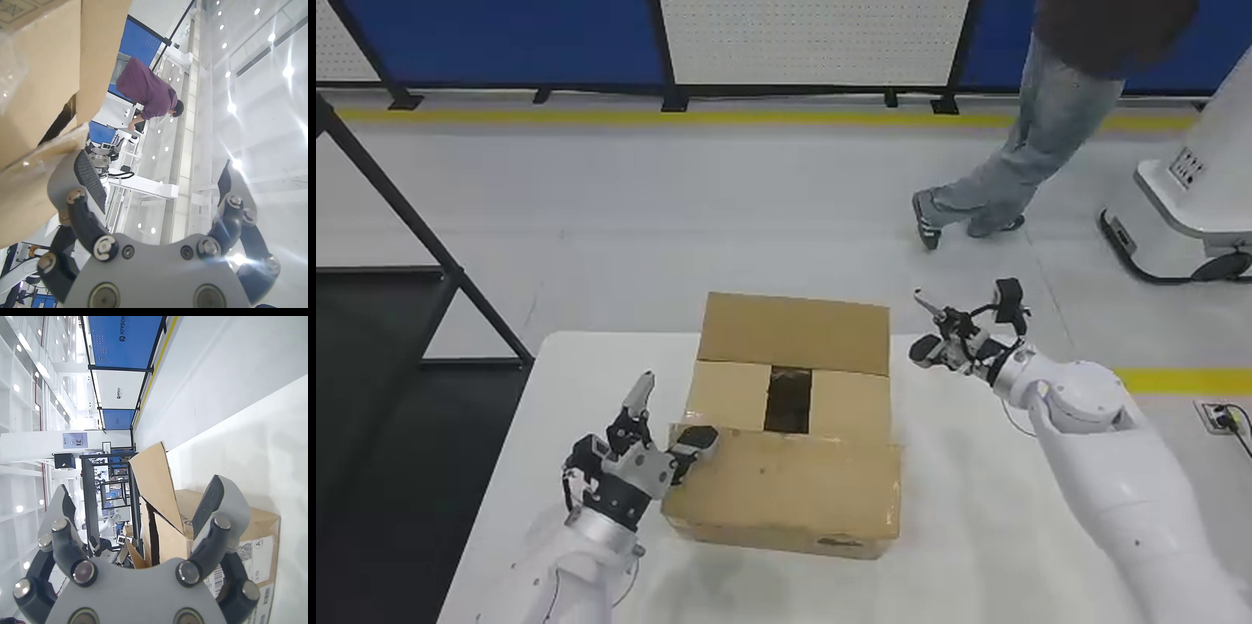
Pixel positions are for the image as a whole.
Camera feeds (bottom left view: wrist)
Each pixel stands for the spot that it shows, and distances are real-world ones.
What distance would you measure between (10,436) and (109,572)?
5054 mm

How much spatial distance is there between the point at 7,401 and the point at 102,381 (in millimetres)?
2844

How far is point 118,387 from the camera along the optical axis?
271.6 centimetres

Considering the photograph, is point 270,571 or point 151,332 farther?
point 151,332

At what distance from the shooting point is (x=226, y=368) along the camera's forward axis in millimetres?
988

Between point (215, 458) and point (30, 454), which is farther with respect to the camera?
point (30, 454)

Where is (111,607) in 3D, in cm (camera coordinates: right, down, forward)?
(-1.6, 5.4, 5.2)

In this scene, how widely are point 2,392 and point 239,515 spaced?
5280mm

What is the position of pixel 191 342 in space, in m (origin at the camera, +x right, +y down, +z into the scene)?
(0.370, -1.246, 1.323)

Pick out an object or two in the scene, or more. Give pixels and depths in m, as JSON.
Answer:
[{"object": "box", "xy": [258, 526], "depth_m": 0.200}]

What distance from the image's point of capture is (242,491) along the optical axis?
0.885 feet

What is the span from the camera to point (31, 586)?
0.056 m

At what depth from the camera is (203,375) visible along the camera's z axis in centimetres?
122.4

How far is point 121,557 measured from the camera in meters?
0.430

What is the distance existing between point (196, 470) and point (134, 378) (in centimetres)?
275.7

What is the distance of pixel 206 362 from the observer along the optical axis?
1165 mm

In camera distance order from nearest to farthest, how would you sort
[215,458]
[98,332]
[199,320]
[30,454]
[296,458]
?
[296,458] → [215,458] → [199,320] → [98,332] → [30,454]

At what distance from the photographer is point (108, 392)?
2836 millimetres
